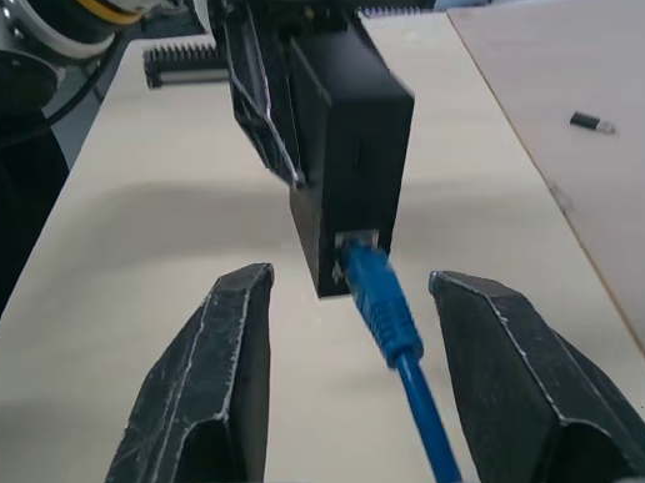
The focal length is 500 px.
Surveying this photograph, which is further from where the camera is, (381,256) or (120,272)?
(120,272)

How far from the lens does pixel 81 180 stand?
1.311 ft

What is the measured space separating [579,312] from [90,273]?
12.18 inches

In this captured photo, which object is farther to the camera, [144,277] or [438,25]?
[438,25]

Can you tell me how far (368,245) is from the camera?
133 millimetres

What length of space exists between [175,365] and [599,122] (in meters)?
0.435

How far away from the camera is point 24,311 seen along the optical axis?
31.2cm

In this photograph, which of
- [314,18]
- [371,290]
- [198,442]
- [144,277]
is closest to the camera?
[198,442]

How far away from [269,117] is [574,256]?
256 millimetres

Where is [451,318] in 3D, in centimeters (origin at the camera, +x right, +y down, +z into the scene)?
(2.3, 1.4, 8.9)

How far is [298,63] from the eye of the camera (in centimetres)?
13.1

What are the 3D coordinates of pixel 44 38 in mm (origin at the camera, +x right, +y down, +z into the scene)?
(-146, -107, 252)

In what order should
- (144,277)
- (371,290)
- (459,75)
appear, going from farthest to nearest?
(459,75) → (144,277) → (371,290)

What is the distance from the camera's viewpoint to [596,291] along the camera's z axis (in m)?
0.298

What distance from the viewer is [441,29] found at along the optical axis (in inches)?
21.50

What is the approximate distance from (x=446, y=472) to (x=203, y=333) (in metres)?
0.045

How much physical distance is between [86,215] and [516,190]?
1.056ft

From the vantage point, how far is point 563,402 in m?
0.061

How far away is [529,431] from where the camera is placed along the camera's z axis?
65mm

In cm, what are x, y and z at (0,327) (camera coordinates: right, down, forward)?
(-20.1, 5.4, 30.4)

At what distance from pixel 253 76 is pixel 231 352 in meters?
0.100

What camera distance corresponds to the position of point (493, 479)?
75 millimetres

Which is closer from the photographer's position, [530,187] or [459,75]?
[530,187]
